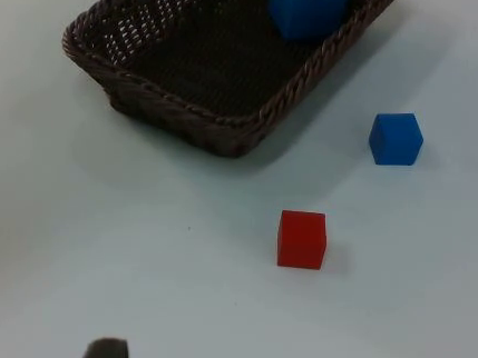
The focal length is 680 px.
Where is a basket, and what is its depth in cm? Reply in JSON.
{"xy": [186, 53], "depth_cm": 61.2}
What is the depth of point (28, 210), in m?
0.510
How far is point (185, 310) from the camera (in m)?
0.449
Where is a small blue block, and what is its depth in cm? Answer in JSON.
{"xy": [397, 138], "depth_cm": 51.3}
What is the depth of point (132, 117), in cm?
57.4
